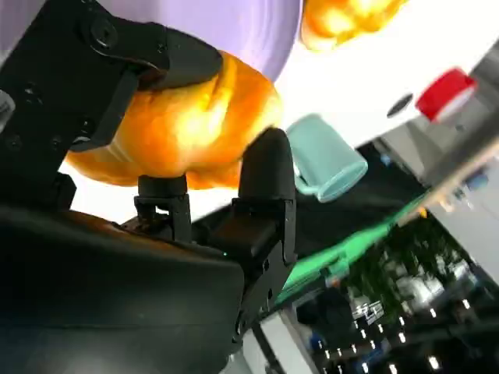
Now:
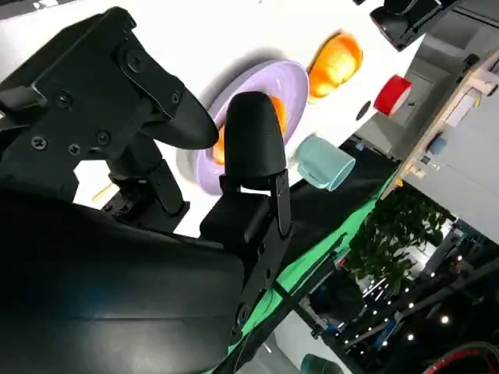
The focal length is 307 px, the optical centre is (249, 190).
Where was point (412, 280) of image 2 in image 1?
[411, 315]
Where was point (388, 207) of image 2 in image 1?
[403, 235]
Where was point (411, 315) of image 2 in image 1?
[400, 348]
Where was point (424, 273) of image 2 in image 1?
[426, 311]
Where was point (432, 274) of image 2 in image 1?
[433, 314]
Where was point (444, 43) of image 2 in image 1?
out of view
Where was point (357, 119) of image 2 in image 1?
[388, 116]
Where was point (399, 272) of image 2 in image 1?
[398, 302]
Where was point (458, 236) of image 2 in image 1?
[471, 281]
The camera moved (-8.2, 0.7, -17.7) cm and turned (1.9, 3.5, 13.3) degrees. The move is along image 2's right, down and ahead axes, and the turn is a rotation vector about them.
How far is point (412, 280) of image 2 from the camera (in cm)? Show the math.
Same point in image 1: (411, 315)
Lens distortion: small
With the camera's turn undone = (411, 315) rotated by (-1.9, -3.5, -13.3) degrees = (414, 285)
Disparity in y = 285 − 280 = 5 px, too small to triangulate
Estimated depth ≈ 445.1 cm
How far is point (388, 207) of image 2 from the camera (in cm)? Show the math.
Same point in image 1: (403, 235)
Lens distortion: small
With the camera's turn undone = (403, 235) rotated by (-1.9, -3.5, -13.3) degrees = (388, 210)
Disparity in y = 210 − 207 = 3 px, too small to triangulate
Estimated depth ≈ 376.6 cm
